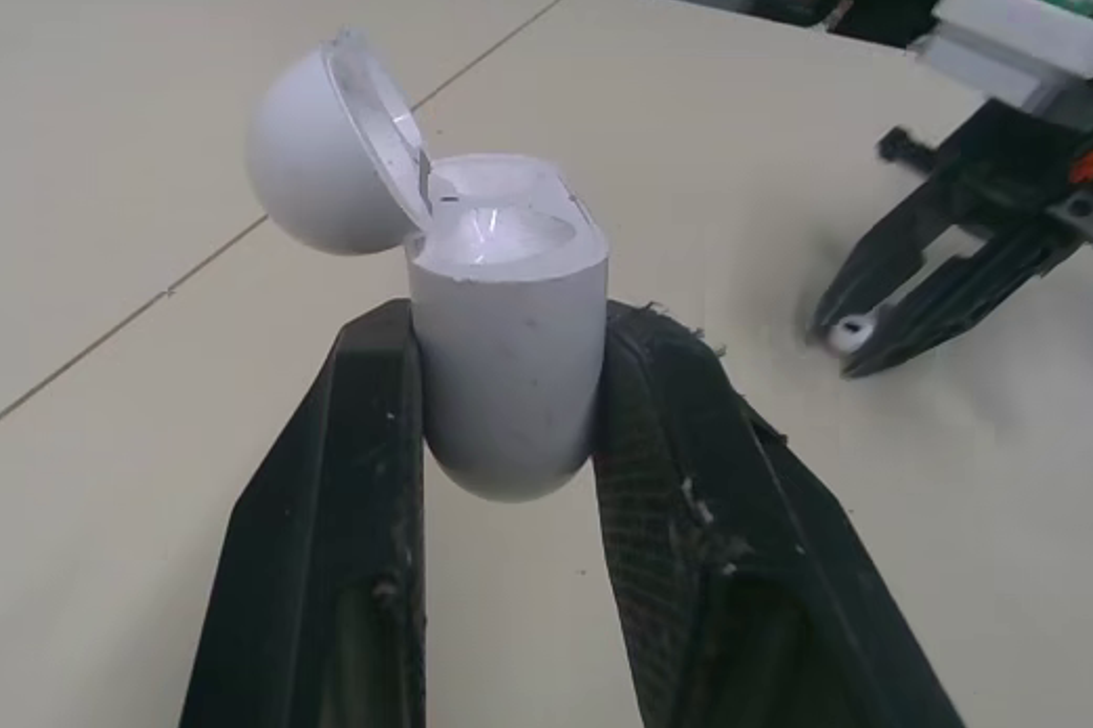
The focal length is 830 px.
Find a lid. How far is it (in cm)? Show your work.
Position in the image: (319, 141)
Opposite edges: (288, 70), (385, 249)
Size in pixels = √((385 - 288)² + (249 - 70)²) = 204 px
True size ≈ 2.0 cm
Depth = focal length × true size / size in pixels = 830 × 2.0 / 204 = 8.1 cm
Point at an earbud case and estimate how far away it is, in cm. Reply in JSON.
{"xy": [504, 322], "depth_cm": 7.5}
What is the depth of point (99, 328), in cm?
26.9
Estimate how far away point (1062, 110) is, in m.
0.21
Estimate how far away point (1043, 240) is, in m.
0.25
